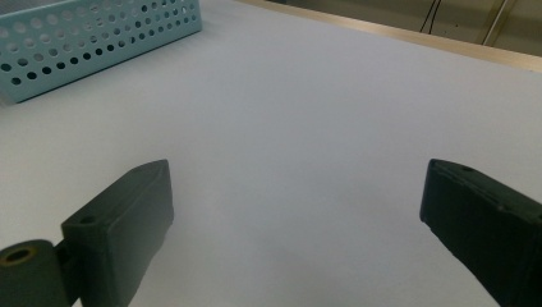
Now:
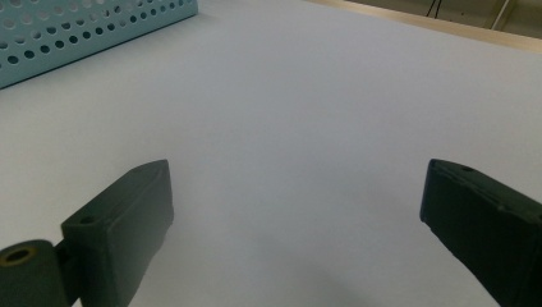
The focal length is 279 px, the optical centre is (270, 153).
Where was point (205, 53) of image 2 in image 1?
[209, 68]
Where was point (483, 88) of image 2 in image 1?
[472, 103]
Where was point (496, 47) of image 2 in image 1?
[484, 63]
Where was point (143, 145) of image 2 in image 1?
[153, 157]
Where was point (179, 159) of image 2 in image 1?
[187, 170]
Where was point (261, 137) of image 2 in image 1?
[263, 149]
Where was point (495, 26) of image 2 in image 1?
[488, 37]
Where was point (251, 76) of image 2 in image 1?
[253, 90]
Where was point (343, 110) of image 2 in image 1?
[340, 124]
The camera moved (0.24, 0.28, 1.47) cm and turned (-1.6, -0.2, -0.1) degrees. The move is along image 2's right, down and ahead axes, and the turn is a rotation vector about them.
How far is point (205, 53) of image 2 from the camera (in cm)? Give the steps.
Match in image 1: (209, 68)
Lens distortion: small
Without the rotation = (209, 68) rotated by (1.6, 0.2, 0.1) degrees = (210, 59)
Shift in y = 59 - 53 = 6 px, too small to triangulate
Depth by eye ≈ 32.2 cm
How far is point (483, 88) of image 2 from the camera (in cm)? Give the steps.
Match in image 1: (472, 103)
Lens distortion: small
Without the rotation = (472, 103) rotated by (1.6, 0.2, 0.1) degrees = (475, 95)
Shift in x = 475 - 483 = -8 px, too small to triangulate
Depth by eye ≈ 25.3 cm
